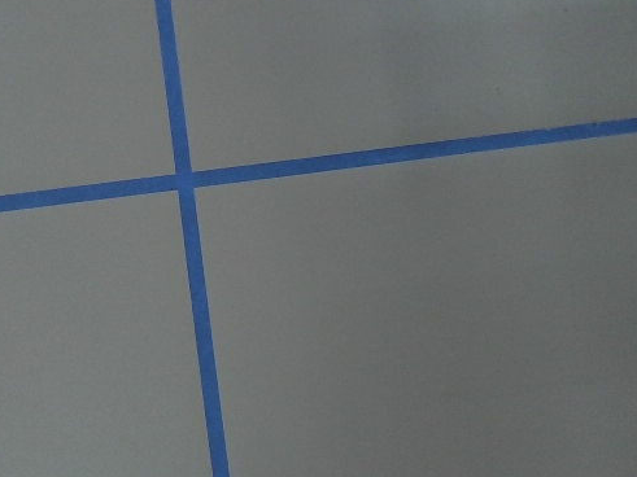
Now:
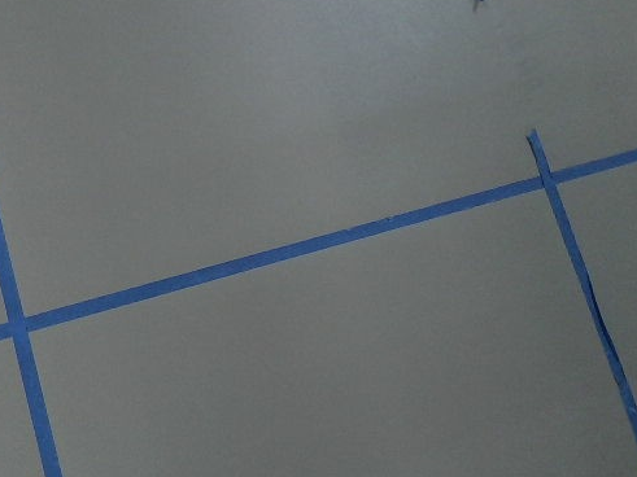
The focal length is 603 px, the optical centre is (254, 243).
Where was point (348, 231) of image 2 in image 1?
[548, 131]
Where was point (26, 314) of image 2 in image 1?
[194, 169]
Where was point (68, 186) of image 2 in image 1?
[251, 39]
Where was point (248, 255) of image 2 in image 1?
[432, 142]
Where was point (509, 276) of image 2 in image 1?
out of view
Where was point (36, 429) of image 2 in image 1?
[192, 286]
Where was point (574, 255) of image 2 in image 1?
out of view
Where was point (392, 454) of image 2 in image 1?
[557, 378]
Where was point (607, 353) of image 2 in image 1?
out of view
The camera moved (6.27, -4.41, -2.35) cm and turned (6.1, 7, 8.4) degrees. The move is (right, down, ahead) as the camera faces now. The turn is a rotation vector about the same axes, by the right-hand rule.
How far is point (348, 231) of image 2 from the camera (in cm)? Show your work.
Same point in image 1: (548, 131)
Lens distortion: small
Corrected for the turn = (548, 131) rotated by (-6.1, -7, -8.4) degrees = (444, 166)
Parallax in x = 444 - 348 = 96 px
Pixels from centre = 444 - 254 = 190 px
Depth = (focal length × move right - pixels from centre × move ahead) / parallax = (603 × 6.27 - 190 × (-2.35)) / 96 = (3780.81 - (-446.5)) / 96 = 4227.31 / 96 = 44.0 cm
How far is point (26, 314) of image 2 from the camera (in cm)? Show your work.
Same point in image 1: (194, 169)
Lens distortion: small
Corrected for the turn = (194, 169) rotated by (-6.1, -7, -8.4) degrees = (113, 248)
Parallax in x = 113 - 26 = 87 px
Pixels from centre = 113 - 254 = -141 px
Depth = (focal length × move right - pixels from centre × move ahead) / parallax = (603 × 6.27 - (-141) × (-2.35)) / 87 = (3780.81 - 331.35) / 87 = 3449.46 / 87 = 39.6 cm
